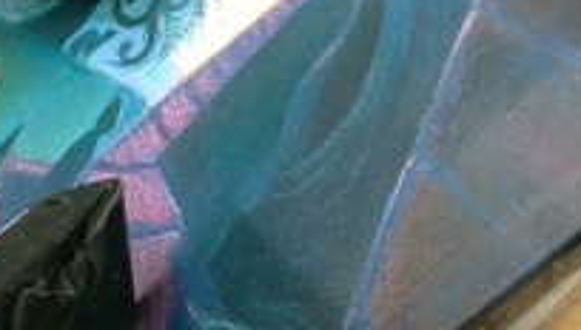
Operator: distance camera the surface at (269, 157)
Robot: 91 mm
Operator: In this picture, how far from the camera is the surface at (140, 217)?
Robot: 97 mm
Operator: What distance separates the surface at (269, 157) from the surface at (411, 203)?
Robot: 23 mm
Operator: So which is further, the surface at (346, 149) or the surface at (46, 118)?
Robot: the surface at (46, 118)
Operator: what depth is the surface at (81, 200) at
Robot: 83 mm
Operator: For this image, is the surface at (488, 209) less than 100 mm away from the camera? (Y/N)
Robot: Y
